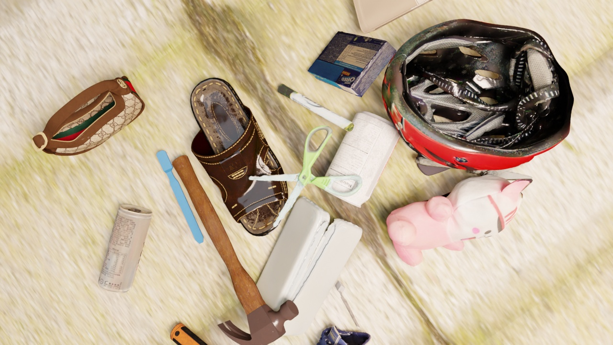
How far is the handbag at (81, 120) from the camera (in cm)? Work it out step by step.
Edges: (37, 150), (130, 82)
Actual size parallel to the image plane ≈ 17.5 cm
Size in pixels = √((130 − 37)² + (150 − 82)²) = 115 px
Focal length ≈ 440 px
Distance = focal length × actual size ÷ size in pixels = 440 × 17.5 ÷ 115 = 67.0 cm
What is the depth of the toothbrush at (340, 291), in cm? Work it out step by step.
Edges: (336, 282), (359, 326)
Actual size parallel to the image plane ≈ 7.3 cm
Size in pixels = √((359 − 336)² + (326 − 282)²) = 50 px
Distance = focal length × actual size ÷ size in pixels = 440 × 7.3 ÷ 50 = 64.2 cm
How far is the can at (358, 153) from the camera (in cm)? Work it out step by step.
Edges: (381, 117), (340, 199)
Actual size parallel to the image plane ≈ 14.3 cm
Size in pixels = √((381 − 340)² + (199 − 117)²) = 92 px
Distance = focal length × actual size ÷ size in pixels = 440 × 14.3 ÷ 92 = 68.4 cm
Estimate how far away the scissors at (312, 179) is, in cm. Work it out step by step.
Edges: (273, 224), (361, 178)
Actual size parallel to the image plane ≈ 14.8 cm
Size in pixels = √((361 − 273)² + (224 − 178)²) = 99 px
Distance = focal length × actual size ÷ size in pixels = 440 × 14.8 ÷ 99 = 65.8 cm
